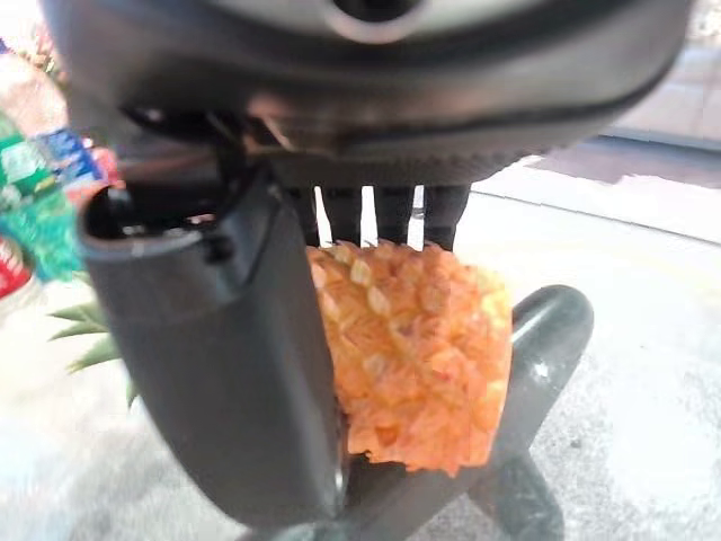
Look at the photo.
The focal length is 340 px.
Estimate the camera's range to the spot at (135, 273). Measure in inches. About 1.7 inches.
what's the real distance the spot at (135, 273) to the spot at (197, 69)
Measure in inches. About 1.1 inches.
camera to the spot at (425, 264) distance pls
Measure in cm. About 10.5 centimetres.
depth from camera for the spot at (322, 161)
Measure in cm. About 6.2 centimetres.
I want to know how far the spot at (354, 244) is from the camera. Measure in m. About 0.118 metres.
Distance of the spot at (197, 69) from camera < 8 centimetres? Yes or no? Yes.
